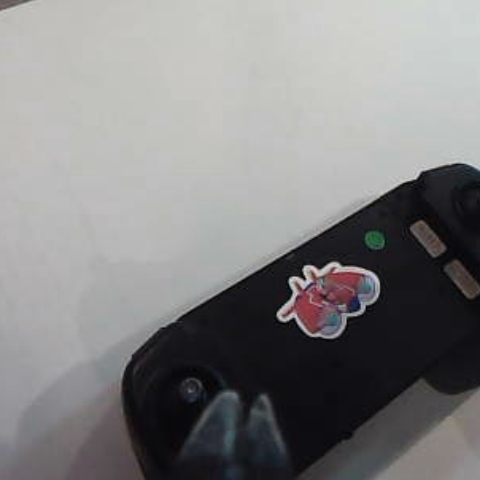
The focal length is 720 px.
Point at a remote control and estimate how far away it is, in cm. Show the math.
Position in the image: (361, 321)
Endpoints: (305, 243), (381, 409)
Size in pixels = √((381 - 305)² + (409 - 243)²) = 183 px
Real size ≈ 8.0 cm
Depth = focal length · real size / size in pixels = 720 · 8.0 / 183 = 31.5 cm
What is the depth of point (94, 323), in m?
0.32
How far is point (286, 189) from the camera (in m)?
0.38
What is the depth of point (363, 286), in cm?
33.4
